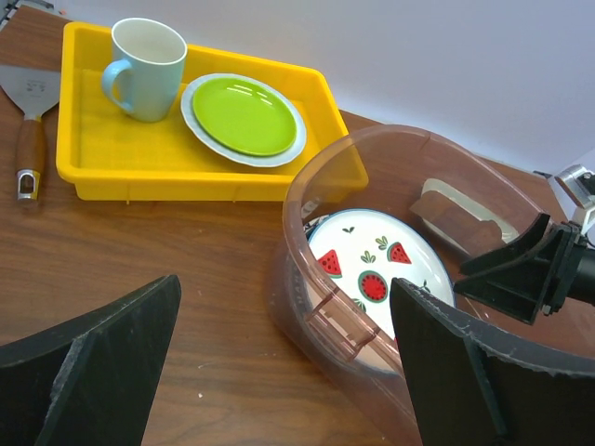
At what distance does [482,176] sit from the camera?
0.472m

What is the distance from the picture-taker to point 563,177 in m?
0.366

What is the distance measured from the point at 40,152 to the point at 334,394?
0.414 meters

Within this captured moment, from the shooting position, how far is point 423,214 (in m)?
0.541

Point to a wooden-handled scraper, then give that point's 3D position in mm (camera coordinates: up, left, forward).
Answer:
(33, 122), at (118, 307, 407)

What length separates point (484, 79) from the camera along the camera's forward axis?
684mm

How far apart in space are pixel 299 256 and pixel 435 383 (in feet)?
0.613

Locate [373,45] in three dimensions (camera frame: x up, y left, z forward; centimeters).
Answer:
(31.0, -12.0, 61.7)

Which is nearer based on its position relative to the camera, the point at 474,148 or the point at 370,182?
the point at 370,182

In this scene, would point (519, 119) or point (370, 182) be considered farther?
point (519, 119)

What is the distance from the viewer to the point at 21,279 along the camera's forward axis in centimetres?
33.3

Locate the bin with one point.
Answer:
[321,339]

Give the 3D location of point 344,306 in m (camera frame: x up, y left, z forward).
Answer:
(-0.059, -0.030, 0.267)

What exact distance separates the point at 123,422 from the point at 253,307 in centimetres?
31.1

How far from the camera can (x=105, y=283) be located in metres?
0.360

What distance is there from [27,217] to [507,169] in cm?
89.3

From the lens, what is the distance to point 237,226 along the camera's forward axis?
1.501 ft

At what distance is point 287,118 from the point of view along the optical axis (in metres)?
0.546

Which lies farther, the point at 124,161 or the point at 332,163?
the point at 124,161
